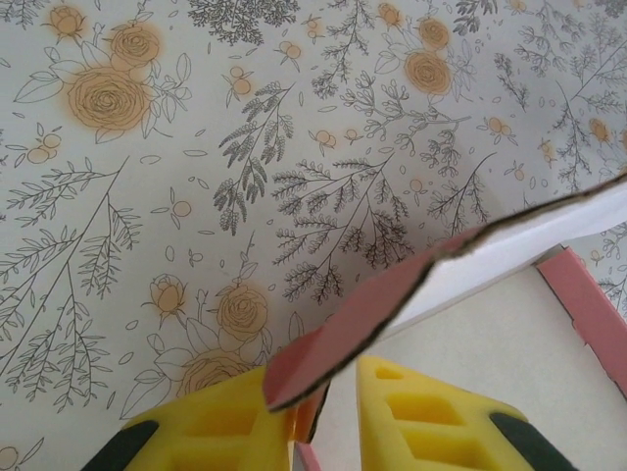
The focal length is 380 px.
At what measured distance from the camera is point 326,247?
0.740 feet

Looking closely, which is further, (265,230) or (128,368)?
(265,230)

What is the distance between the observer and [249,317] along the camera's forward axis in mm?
203

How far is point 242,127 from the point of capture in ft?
0.77

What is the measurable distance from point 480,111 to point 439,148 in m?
0.06

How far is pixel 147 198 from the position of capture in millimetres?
206

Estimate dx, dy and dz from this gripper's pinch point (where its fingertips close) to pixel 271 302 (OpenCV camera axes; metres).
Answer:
(-0.026, 0.002, 0.114)

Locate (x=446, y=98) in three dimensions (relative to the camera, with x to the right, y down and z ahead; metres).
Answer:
(0.097, -0.103, 0.285)

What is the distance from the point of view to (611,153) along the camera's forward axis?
0.32 m

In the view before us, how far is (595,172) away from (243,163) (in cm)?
28.0

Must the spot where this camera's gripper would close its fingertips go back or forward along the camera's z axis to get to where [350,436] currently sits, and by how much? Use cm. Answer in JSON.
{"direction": "forward", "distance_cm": 10.6}

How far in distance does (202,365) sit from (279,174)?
115 millimetres

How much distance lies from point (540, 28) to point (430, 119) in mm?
169

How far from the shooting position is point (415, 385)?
75 millimetres

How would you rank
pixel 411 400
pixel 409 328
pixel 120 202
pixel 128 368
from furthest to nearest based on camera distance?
pixel 409 328 → pixel 120 202 → pixel 128 368 → pixel 411 400

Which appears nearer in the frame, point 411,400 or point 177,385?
point 411,400

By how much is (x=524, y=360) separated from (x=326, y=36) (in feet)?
0.84

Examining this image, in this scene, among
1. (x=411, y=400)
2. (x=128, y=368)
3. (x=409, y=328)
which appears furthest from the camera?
(x=409, y=328)

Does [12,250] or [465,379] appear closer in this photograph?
[12,250]

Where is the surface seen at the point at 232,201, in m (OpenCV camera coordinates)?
(-0.048, -0.020, 0.219)

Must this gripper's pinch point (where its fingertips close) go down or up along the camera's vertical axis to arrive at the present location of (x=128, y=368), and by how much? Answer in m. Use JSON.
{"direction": "down", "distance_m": 0.029}

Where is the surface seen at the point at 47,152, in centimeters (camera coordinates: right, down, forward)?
(-14.2, -4.4, 19.9)

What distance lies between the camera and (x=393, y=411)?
71 millimetres

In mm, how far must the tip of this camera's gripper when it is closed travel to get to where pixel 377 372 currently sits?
17

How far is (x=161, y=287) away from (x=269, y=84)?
0.14 m

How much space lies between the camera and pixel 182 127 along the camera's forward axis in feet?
0.73

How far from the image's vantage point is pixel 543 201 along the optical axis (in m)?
0.28
